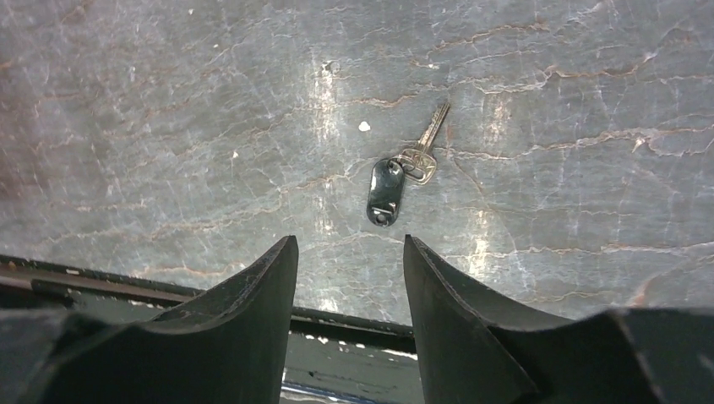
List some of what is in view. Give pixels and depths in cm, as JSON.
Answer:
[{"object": "thin silvery key", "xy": [425, 147], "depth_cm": 23.1}, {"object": "keys", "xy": [384, 192], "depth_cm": 24.5}]

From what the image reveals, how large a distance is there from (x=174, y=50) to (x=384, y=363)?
28.4 centimetres

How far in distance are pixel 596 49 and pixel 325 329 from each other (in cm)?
26.5

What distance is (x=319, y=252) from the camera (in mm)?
277

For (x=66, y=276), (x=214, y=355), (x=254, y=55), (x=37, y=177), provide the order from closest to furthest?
(x=214, y=355)
(x=254, y=55)
(x=37, y=177)
(x=66, y=276)

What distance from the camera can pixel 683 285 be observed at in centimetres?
22.5

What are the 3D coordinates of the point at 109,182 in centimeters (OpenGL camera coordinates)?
(-20.7, 1.6, -30.1)

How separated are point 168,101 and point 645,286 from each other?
0.346 metres

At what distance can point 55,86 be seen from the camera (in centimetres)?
28.0

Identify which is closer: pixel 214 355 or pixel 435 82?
pixel 214 355

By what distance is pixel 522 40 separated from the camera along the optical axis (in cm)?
20.0

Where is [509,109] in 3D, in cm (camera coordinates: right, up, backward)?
(8.9, 5.4, -21.3)

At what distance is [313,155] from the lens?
251 mm

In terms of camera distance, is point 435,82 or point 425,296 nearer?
point 425,296

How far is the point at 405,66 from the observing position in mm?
219

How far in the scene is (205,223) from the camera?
0.958ft

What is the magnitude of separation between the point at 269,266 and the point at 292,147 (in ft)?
0.508

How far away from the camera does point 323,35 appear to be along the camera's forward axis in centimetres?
22.3
